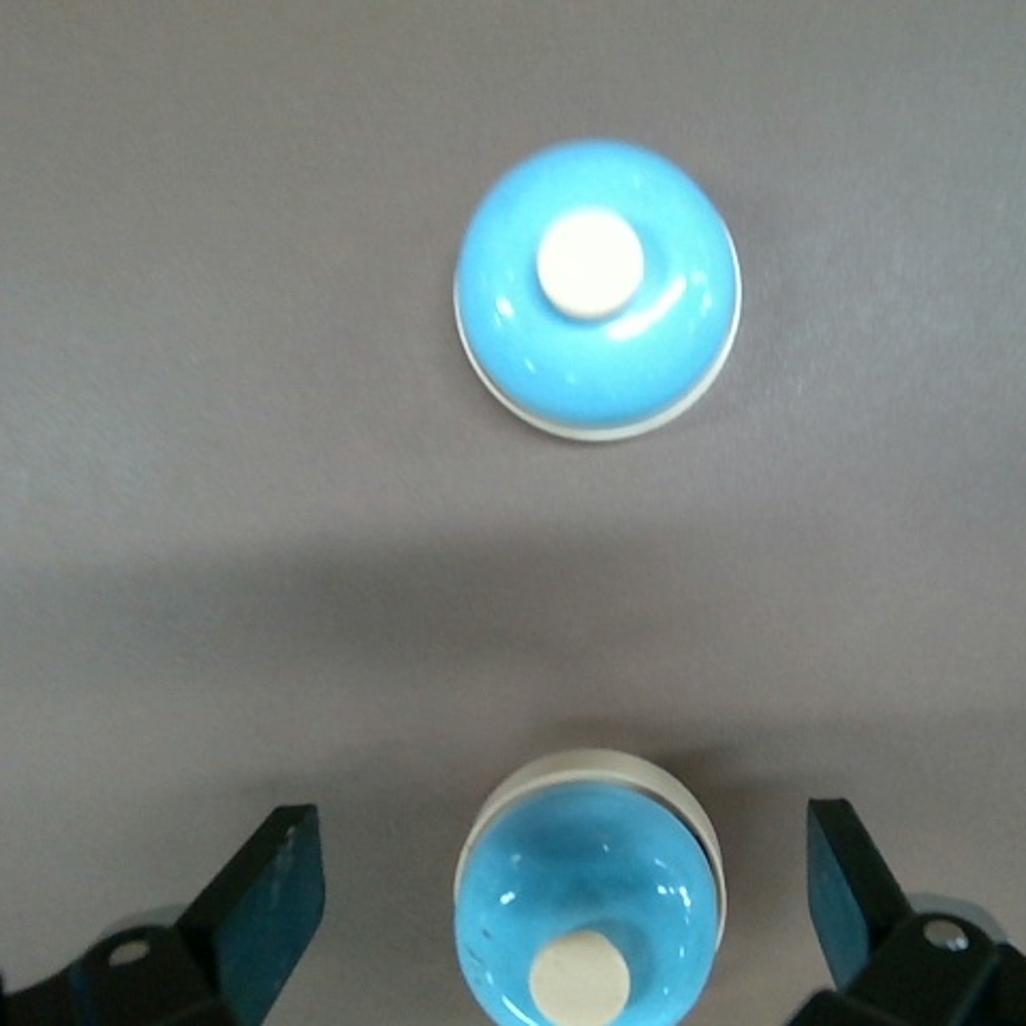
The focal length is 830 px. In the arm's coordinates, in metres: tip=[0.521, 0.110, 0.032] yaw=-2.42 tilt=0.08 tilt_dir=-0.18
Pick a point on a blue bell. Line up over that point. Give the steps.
Blue bell: at (588, 898)
Going straight down, the gripper lands at: (571, 786)
Offset right in the image ≈ 0.005 m
Offset up in the image ≈ -0.016 m
Image right, in the arm's axes = (cos(yaw), sin(yaw)) = (cos(-2.42), sin(-2.42)) = (-0.751, -0.661)
Image up, in the arm's axes = (-sin(yaw), cos(yaw)) = (0.661, -0.751)
Move = offset right · image right + offset up · image up = 0.005 · (-0.751, -0.661) + (-0.016) · (0.661, -0.751) = (-0.014, 0.009) m
New position = tip + move = (0.521, 0.110) + (-0.014, 0.009) = (0.507, 0.119) m
Distance to move = √((-0.014)² + 0.009²) = 0.017 m
Lined up before moving (within 0.02 m)? 0.017 < 0.02, so yes
